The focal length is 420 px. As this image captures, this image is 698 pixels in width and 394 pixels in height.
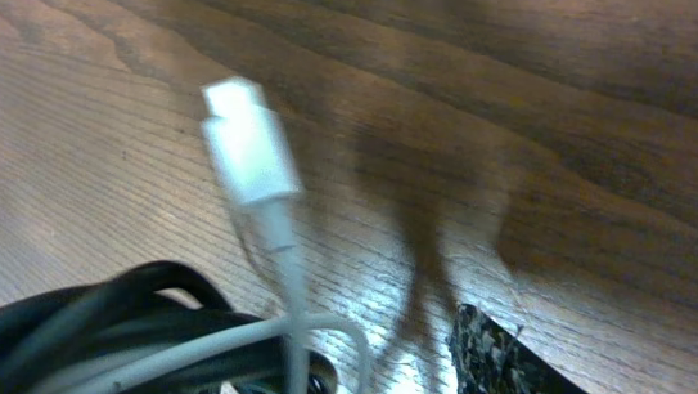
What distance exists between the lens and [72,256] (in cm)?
20.6

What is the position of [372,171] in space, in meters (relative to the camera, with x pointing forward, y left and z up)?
(0.128, -0.007, 0.008)

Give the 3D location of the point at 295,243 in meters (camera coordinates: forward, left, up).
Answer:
(0.143, 0.019, -0.016)

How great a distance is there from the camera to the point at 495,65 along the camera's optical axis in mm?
110

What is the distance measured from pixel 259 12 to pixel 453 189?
0.288ft

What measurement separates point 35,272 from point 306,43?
20.8 centimetres

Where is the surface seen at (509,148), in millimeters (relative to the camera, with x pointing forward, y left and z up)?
(110, -42, 12)

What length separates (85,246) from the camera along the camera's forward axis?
20.0cm

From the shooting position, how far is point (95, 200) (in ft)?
0.63

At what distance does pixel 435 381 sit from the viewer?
125 mm

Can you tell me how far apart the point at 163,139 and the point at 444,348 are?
13.1 cm

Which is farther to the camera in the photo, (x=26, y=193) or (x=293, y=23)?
(x=26, y=193)

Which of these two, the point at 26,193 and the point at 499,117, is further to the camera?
the point at 26,193

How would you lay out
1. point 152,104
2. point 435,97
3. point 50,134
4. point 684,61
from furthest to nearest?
point 50,134 → point 152,104 → point 435,97 → point 684,61

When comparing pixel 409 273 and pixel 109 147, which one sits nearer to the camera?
pixel 409 273

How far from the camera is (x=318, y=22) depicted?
131mm

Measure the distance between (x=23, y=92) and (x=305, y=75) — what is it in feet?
0.58

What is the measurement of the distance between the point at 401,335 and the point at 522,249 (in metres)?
0.04

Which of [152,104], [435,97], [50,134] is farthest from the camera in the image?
[50,134]

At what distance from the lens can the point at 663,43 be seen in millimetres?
94

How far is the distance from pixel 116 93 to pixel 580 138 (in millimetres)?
177

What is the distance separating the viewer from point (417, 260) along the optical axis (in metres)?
0.12

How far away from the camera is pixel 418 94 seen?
119 millimetres
